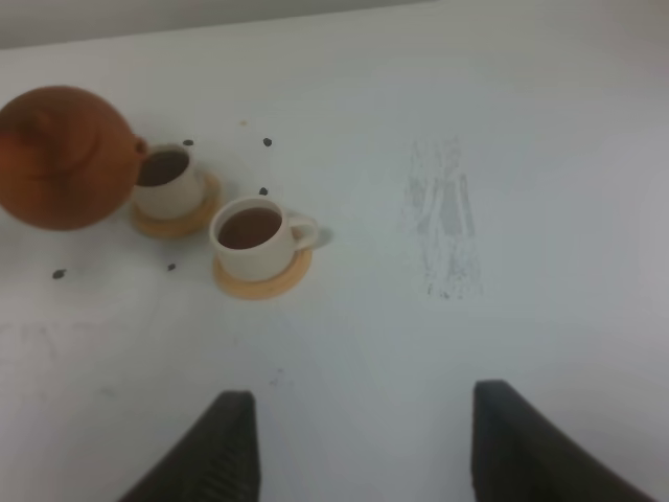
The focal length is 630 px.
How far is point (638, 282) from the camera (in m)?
0.414
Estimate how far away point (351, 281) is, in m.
0.446
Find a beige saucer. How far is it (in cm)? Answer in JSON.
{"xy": [161, 229], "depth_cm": 49.8}
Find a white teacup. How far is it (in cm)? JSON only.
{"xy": [256, 264], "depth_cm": 43.1}
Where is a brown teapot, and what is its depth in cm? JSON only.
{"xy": [73, 156], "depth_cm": 35.0}
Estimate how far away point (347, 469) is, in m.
0.358
